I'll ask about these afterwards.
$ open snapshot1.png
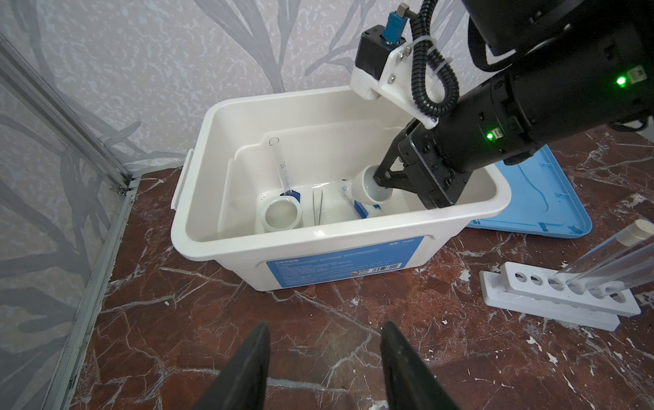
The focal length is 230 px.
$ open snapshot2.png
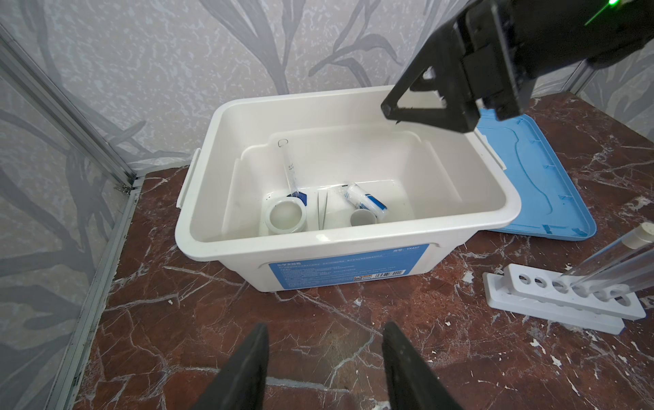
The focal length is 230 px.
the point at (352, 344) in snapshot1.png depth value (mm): 304
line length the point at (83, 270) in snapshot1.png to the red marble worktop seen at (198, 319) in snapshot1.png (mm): 274
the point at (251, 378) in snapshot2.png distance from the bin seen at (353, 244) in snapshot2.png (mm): 144
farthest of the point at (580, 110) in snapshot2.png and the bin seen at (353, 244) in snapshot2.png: point at (580, 110) in snapshot2.png
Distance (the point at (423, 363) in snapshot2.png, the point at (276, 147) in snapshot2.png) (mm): 368
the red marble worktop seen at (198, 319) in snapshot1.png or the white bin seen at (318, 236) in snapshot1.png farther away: red marble worktop
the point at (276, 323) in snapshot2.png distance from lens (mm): 323
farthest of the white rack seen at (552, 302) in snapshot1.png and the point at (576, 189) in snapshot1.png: point at (576, 189) in snapshot1.png
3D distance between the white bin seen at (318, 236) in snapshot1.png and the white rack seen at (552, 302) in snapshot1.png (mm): 321
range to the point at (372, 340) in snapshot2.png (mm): 307
